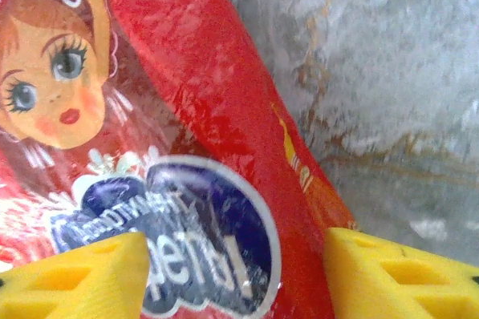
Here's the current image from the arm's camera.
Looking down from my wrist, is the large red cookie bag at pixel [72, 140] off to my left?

Yes.

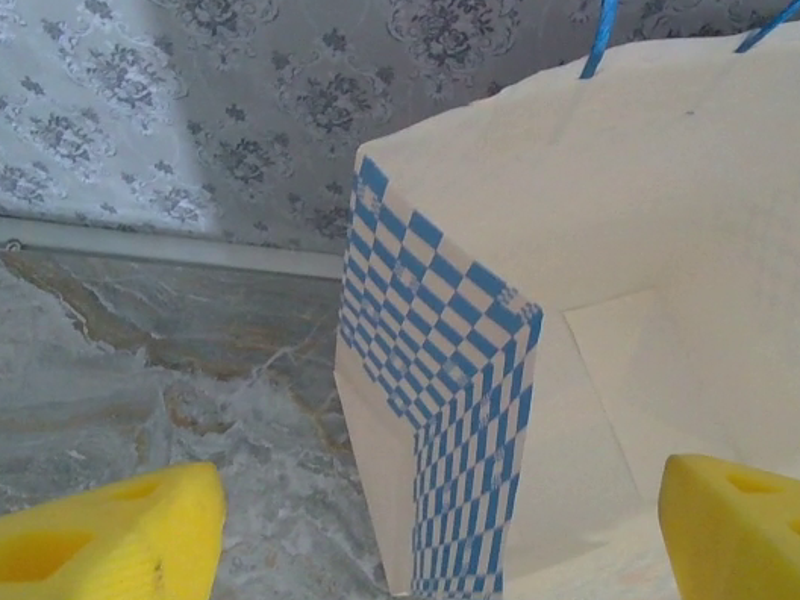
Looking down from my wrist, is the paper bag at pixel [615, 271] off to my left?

No.

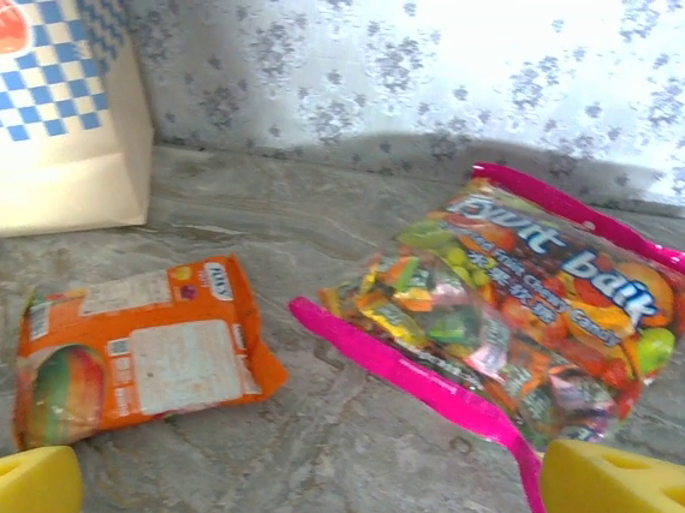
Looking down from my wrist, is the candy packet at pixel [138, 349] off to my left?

Yes.

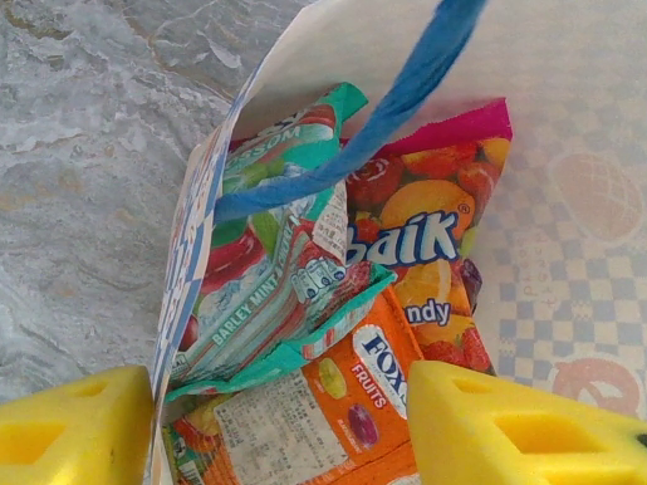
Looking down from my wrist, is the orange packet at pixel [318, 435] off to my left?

No.

